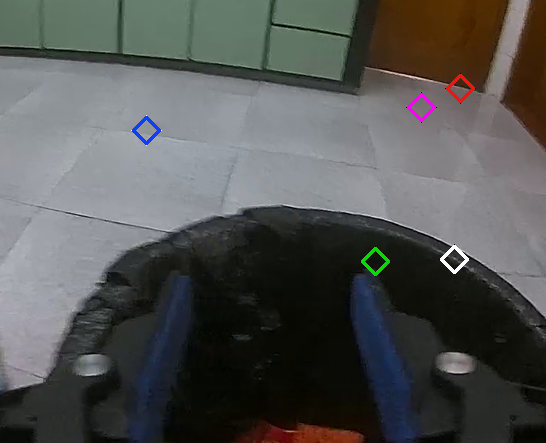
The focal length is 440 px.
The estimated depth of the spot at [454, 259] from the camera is 33.3 centimetres.
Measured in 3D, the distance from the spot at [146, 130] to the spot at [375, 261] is 129.8 centimetres.
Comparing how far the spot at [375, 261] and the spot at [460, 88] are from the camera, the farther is the spot at [460, 88].
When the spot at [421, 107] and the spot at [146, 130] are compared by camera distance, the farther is the spot at [421, 107].
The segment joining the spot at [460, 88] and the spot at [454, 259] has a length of 245.5 centimetres.
